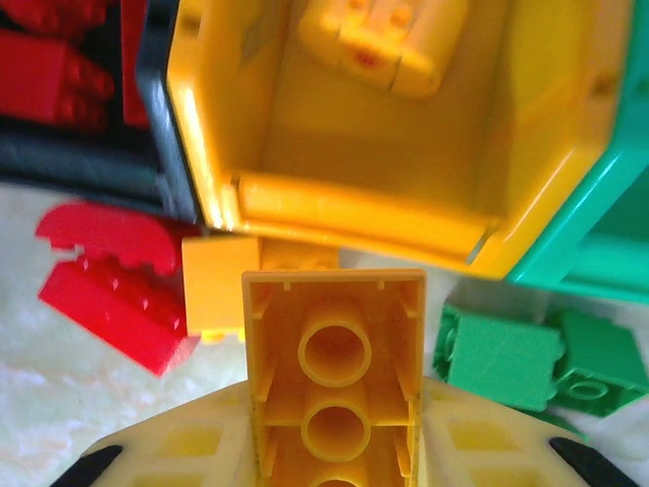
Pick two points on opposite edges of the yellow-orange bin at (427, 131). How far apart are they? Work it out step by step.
Actual size: about 12.3 cm
Opposite edges: (183, 138), (608, 138)
Size in pixels = 608 - 183 = 425 px
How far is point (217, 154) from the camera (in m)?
0.133
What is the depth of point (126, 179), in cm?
15.3
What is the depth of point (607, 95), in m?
0.104
